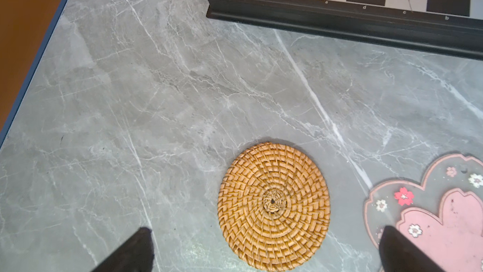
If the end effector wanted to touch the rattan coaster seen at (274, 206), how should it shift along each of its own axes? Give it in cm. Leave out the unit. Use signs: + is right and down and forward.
(0.9, 9.1, 9.8)
